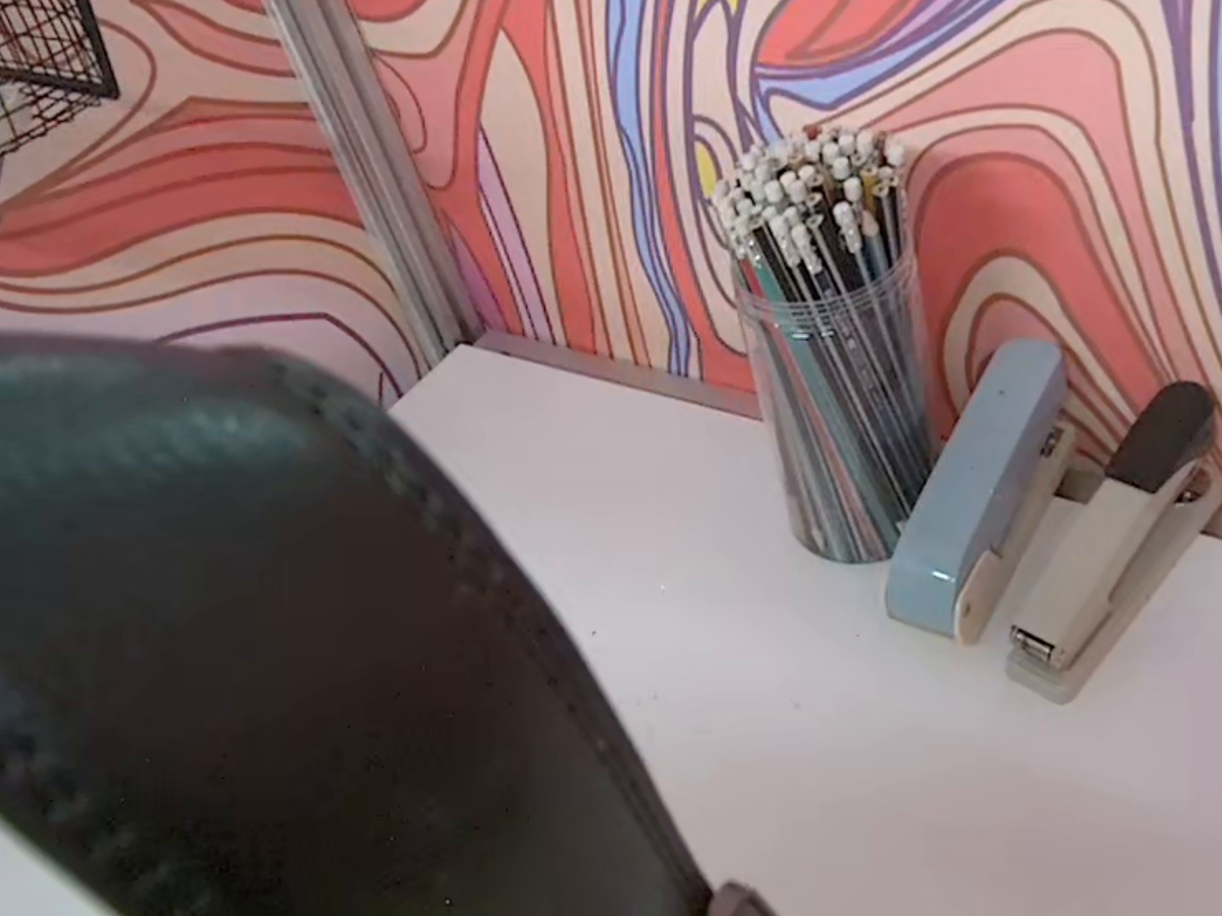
To move the blue stapler at x=966, y=539 away from the middle of the image, do I slide it left or right? Return JSON.
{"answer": "right"}
Ranked by vertical place in the image, with rank 1 nearest the top edge, which of the pen cup at x=834, y=359 or the blue stapler at x=966, y=539 has the lower-numbered rank? Return JSON.
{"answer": "the pen cup"}
Turn the image upside down: which of the blue stapler at x=966, y=539 or the pen cup at x=834, y=359 would now appear lower? Return JSON.
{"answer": "the pen cup"}
